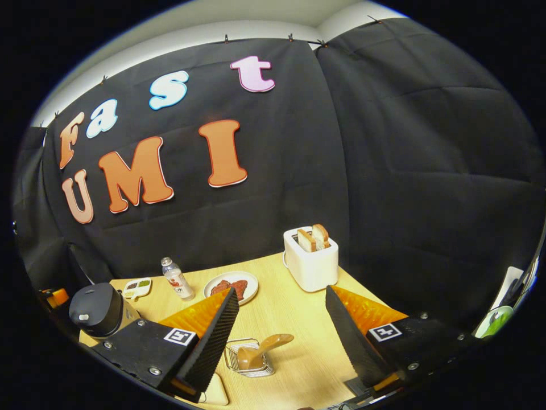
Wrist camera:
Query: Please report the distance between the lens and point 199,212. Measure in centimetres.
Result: 72.6 cm.
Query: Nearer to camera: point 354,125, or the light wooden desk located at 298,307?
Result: The light wooden desk located at 298,307.
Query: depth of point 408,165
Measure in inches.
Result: 20.2 in.
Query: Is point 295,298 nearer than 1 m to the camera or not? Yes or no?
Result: Yes.
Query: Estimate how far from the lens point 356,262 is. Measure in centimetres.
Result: 84.4 cm.
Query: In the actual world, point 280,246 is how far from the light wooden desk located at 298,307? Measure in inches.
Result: 16.7 in.
